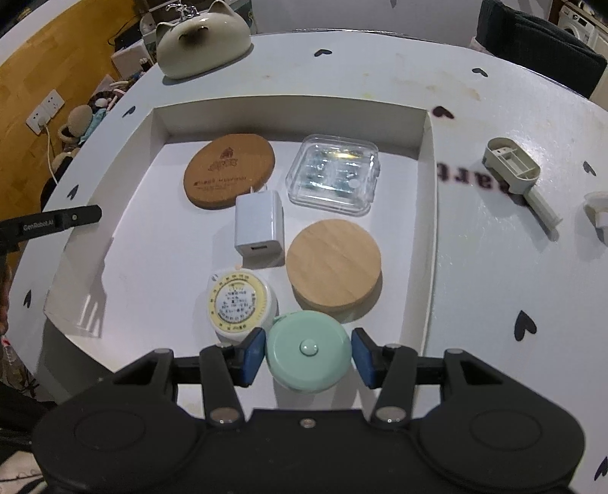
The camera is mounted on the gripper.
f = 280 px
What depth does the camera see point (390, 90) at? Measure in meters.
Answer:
Around 0.300 meters
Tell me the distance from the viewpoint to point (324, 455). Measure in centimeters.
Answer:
Around 4.4 centimeters
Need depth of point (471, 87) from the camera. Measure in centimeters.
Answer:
Around 29.5 centimeters
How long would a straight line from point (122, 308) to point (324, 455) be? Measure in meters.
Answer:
Around 0.256 meters
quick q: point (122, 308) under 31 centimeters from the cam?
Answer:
Yes
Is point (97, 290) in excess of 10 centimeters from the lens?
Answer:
Yes
